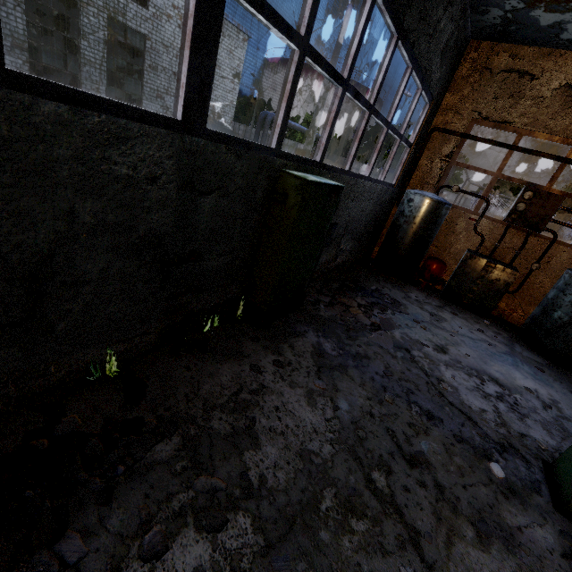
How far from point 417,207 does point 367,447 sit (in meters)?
7.33

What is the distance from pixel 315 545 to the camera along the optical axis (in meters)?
2.38

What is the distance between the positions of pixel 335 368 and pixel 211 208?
9.80ft

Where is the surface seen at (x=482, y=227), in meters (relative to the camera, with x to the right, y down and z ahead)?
(6.17, -1.84, 8.99)

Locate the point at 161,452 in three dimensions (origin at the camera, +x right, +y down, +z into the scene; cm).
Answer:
(-116, 155, 266)

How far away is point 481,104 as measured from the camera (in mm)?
8367

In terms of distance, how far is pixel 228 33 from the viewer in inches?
1052

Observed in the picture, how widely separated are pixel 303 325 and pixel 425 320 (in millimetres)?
3752

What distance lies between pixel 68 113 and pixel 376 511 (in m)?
4.16

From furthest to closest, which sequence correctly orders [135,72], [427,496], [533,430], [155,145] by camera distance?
[135,72]
[533,430]
[427,496]
[155,145]

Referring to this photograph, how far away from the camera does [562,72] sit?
7371 millimetres

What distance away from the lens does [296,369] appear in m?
4.21

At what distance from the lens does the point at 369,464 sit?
320cm

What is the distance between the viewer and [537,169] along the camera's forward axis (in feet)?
258

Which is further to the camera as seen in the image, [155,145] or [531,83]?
[531,83]

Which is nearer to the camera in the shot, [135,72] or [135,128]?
[135,128]

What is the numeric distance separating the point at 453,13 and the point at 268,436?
30.0ft

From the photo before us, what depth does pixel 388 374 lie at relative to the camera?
4.72 m

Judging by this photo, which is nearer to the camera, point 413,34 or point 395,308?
point 413,34

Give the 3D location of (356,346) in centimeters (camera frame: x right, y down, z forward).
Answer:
(128, 110, 523)

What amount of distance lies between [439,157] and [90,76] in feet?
79.8

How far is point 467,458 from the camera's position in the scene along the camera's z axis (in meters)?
3.69

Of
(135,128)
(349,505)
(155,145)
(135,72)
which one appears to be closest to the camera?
(135,128)
